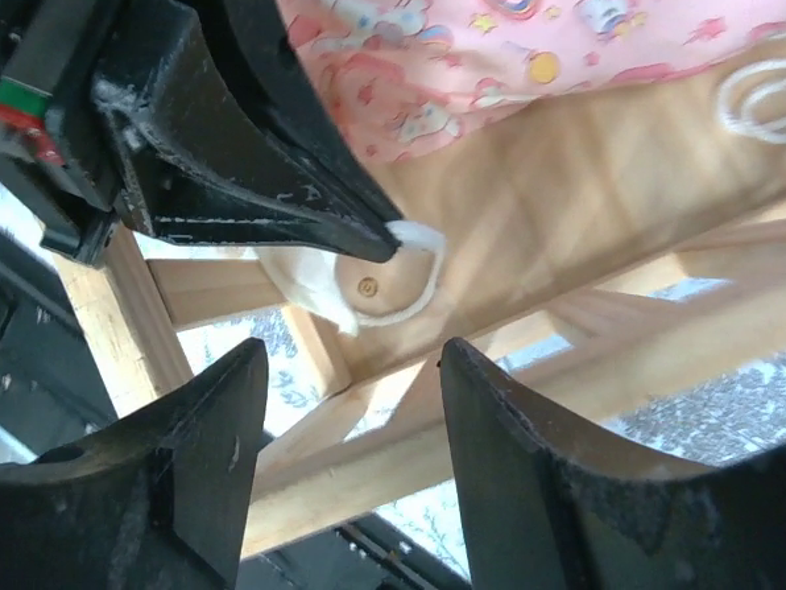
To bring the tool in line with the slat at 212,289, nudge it left.
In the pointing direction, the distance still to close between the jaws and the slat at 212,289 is seven centimetres.
